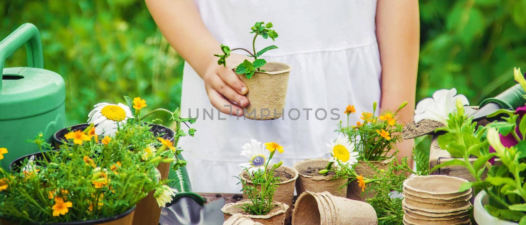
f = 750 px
### depth from camera for the peat pot seen at x=267, y=91
[cm] Leave out the unit.
103.0

### depth from camera for the biodegradable pot seen at x=435, y=187
[cm] Leave out the unit.
83.6

### depth from camera for the black plastic pot seen at x=83, y=126
[cm] Leave out the unit.
95.2

### depth from camera for the surface at x=258, y=83
[cm] Leave out the unit.
102.7

### depth from camera for the surface at x=189, y=150
[cm] Leave out the unit.
142.1

### depth from camera for the surface at x=403, y=22
[cm] Leave out the unit.
131.2

### Depth estimate for the surface at x=257, y=189, please. [cm] Leave out the unit.
93.2

